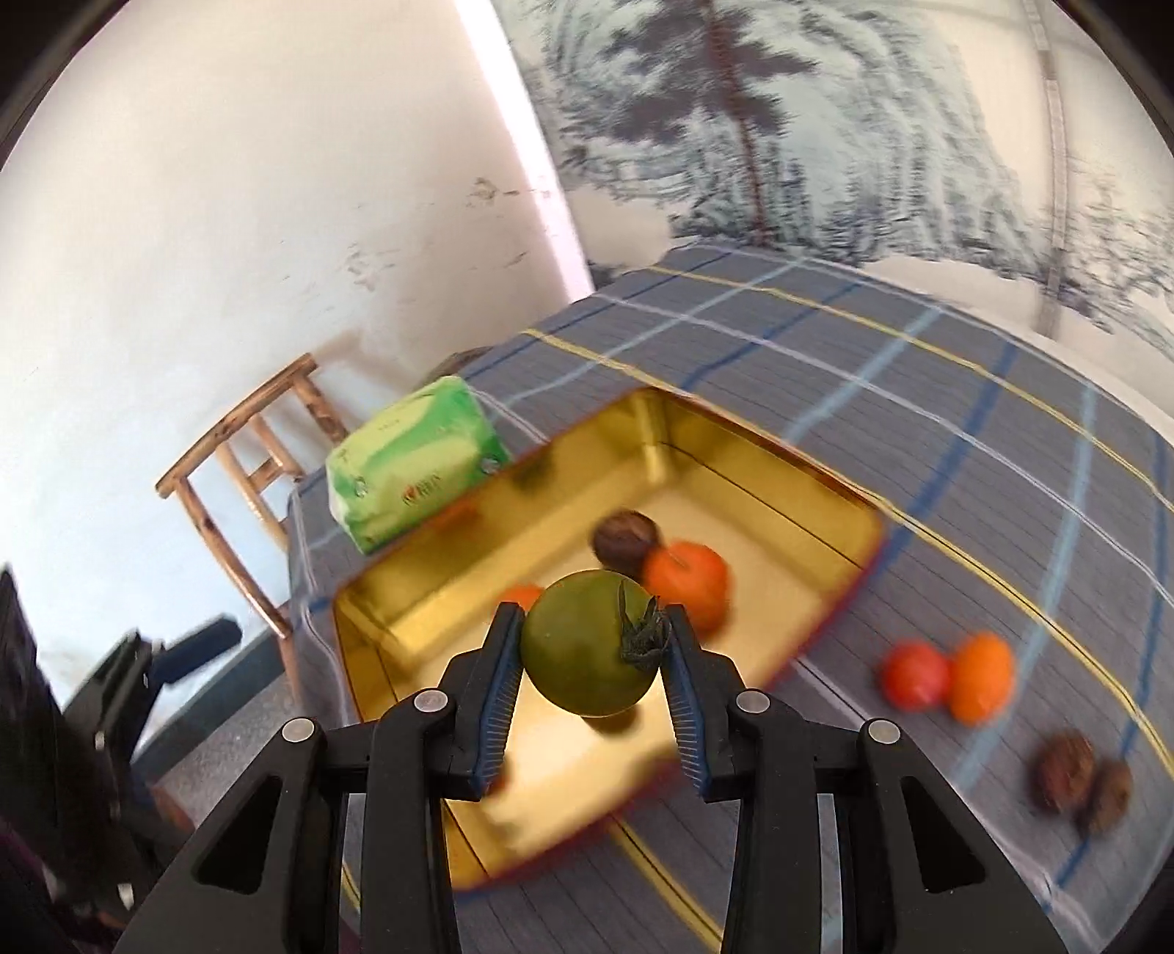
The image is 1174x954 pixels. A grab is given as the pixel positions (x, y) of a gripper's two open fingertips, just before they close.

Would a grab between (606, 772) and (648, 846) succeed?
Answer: Yes

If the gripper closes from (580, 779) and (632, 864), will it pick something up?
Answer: Yes

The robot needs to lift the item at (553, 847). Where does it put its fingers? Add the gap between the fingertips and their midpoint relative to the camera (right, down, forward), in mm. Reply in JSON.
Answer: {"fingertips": [[586, 799], [618, 848]], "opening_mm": 26, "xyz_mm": [6, 132, 149]}

